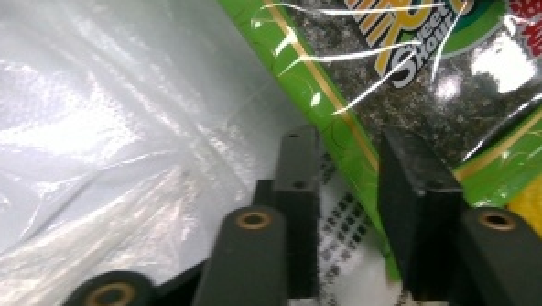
Q: What's the distance to point (68, 125) from the camera position?
a: 9 in
b: 19 in
c: 4 in
A: c
Q: Estimate how far from the lens point (0, 218) is.
a: 4 in
b: 2 in
A: a
Q: What is the depth value of point (531, 24)?
a: 2 in
b: 1 in
c: 4 in
d: 9 in
A: c
Q: Does point (32, 288) lie farther from the camera than point (299, 118)?
a: No
b: Yes
A: a
Q: Guess how far point (255, 30) is from the lens.
a: 3 in
b: 7 in
c: 4 in
d: 10 in
A: c
Q: How far is point (68, 123) from me, looking through this camera?
a: 4 in
b: 3 in
A: a
